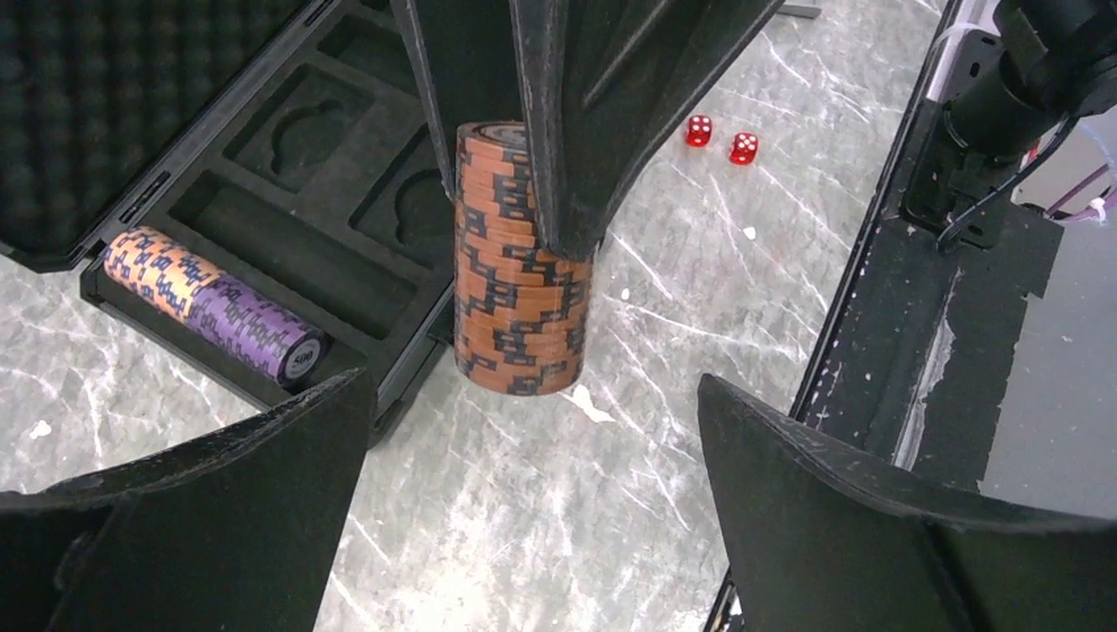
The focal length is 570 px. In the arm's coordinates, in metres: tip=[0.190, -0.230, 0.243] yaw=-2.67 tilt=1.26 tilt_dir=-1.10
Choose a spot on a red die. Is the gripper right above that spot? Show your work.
Red die: pixel (700, 128)
Spot straight below the gripper: (534, 394)
Offset right in the image ≈ 0.114 m
Offset up in the image ≈ 0.254 m
Image right, in the arm's axes = (cos(yaw), sin(yaw)) = (cos(-2.67), sin(-2.67)) = (-0.891, -0.454)
Image up, in the arm's axes = (-sin(yaw), cos(yaw)) = (0.454, -0.891)
Move = offset right × image right + offset up × image up = 0.114 × (-0.891, -0.454) + 0.254 × (0.454, -0.891) = (0.014, -0.278) m
New position = tip + move = (0.190, -0.230) + (0.014, -0.278) = (0.204, -0.508) m
Distance to move = √(0.014² + (-0.278)²) = 0.278 m
Lined up (within 0.02 m)? 0.278 ≥ 0.02, so no
